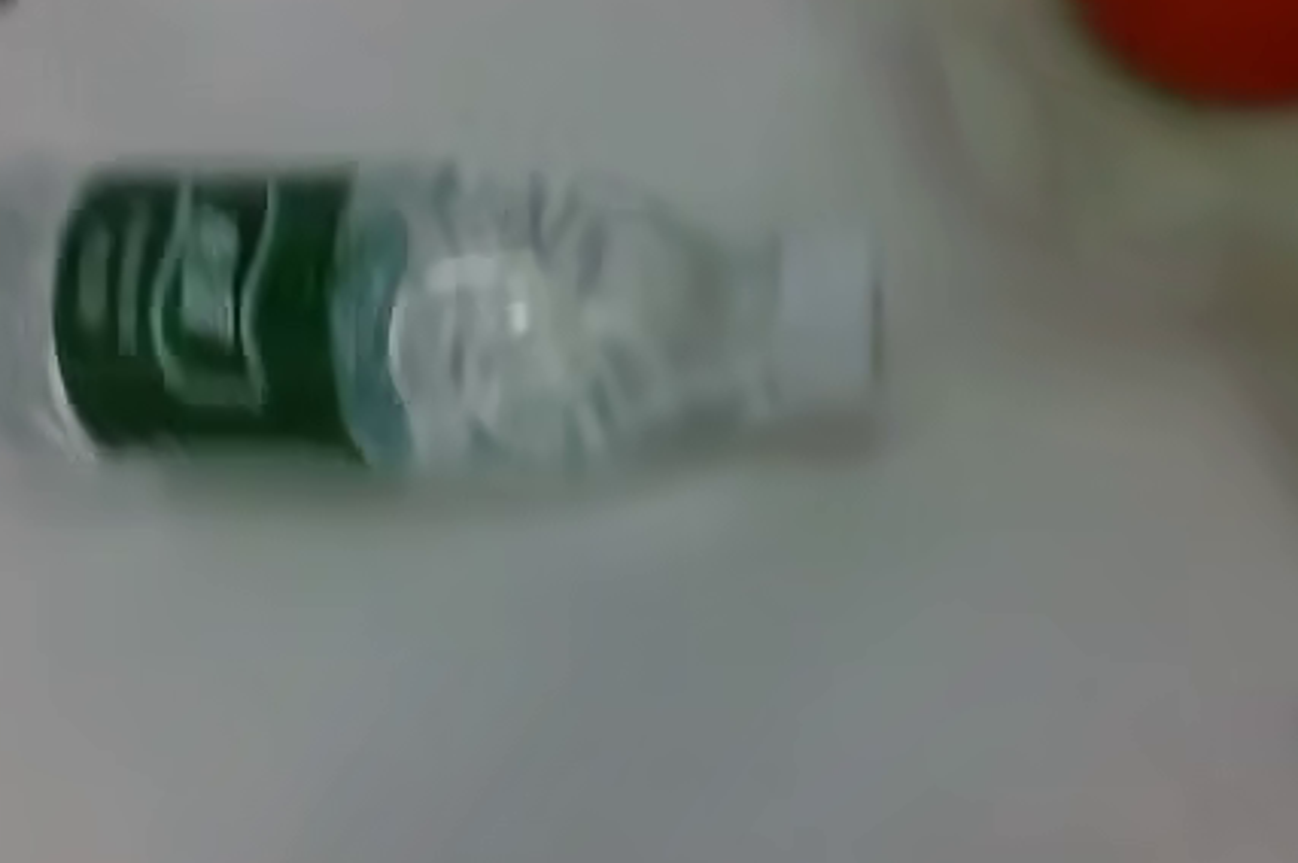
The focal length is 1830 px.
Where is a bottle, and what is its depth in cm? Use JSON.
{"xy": [402, 317], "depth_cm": 33.6}
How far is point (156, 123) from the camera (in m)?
0.45
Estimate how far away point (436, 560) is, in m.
0.36
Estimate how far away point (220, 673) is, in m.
0.36
